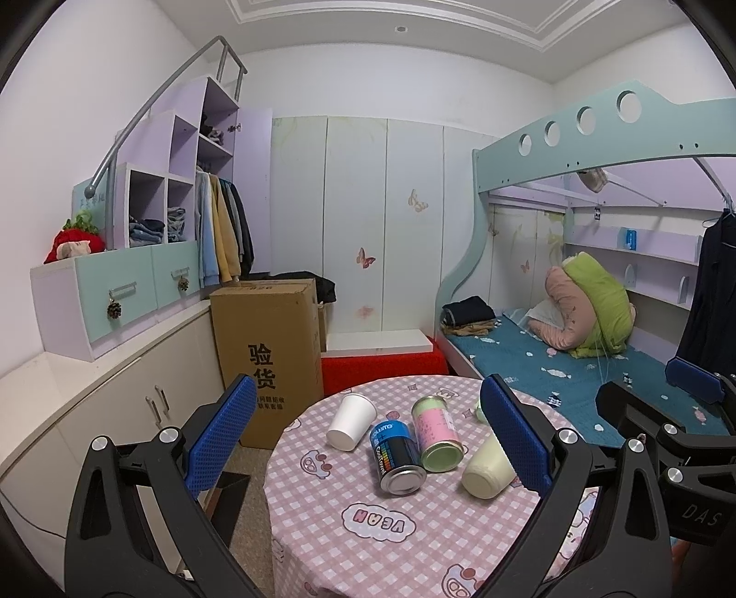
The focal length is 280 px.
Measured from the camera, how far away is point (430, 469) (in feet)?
1.183

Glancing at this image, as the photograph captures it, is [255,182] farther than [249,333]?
Yes

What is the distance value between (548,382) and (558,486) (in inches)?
51.81

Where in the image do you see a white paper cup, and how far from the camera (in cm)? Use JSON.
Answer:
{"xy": [351, 420], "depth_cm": 43.1}

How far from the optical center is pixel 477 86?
1.630 m

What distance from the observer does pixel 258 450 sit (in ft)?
4.011

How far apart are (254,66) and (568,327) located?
2.720m

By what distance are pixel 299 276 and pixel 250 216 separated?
487 millimetres

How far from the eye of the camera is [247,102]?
149.5 cm

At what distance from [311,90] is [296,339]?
64.74 inches

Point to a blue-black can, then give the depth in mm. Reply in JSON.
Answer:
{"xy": [397, 457], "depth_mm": 330}

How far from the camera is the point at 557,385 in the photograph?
1.018 m

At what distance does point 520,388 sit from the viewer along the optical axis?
104.5 centimetres

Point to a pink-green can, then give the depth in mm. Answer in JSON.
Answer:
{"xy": [437, 435], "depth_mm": 371}

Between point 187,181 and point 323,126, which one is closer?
point 187,181

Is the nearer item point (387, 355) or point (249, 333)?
point (249, 333)

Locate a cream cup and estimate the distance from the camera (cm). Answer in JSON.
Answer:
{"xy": [488, 467], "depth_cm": 29.2}

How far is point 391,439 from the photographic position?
0.370 m

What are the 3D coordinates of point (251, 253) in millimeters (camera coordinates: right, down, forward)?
(-702, -253, 1578)

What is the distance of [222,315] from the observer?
107.6cm

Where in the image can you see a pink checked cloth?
(381, 543)

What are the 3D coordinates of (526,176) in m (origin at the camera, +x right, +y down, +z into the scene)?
(0.791, -0.597, 1.167)

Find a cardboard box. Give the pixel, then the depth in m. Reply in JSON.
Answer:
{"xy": [267, 358], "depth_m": 1.137}
